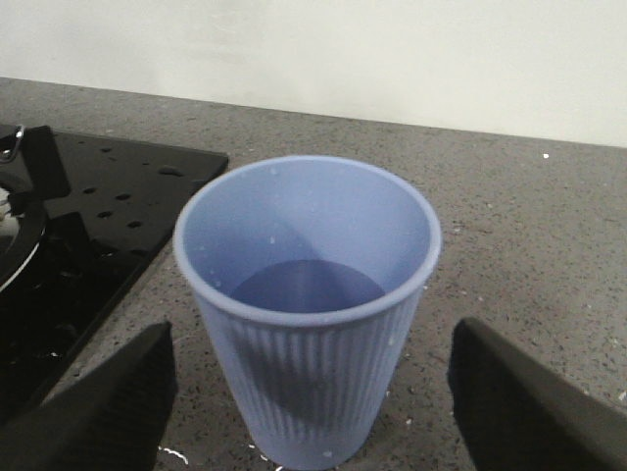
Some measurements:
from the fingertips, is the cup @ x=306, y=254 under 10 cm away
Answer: yes
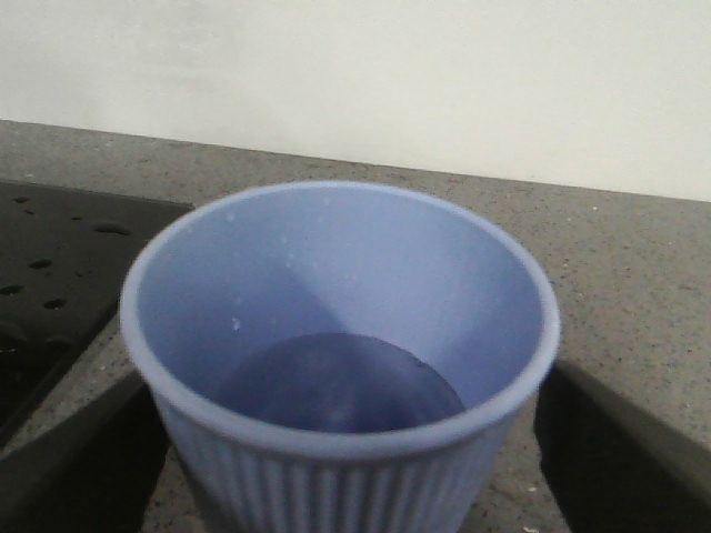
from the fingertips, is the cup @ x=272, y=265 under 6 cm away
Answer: yes
